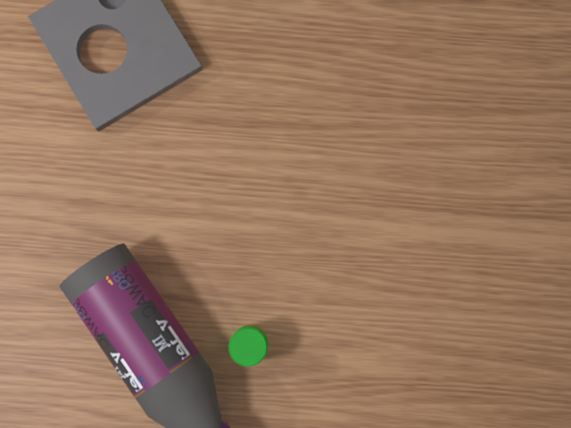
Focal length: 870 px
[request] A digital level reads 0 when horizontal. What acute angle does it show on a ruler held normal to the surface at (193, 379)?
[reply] 53 degrees.
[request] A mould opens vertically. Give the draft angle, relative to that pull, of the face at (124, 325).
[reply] 89 degrees.
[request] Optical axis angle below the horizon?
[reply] 85 degrees.
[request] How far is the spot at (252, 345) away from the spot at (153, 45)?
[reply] 225 millimetres.
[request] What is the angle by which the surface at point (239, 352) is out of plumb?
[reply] 90 degrees.
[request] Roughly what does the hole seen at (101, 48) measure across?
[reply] 36 millimetres.
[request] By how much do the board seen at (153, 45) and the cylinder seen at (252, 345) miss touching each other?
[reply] 174 millimetres.
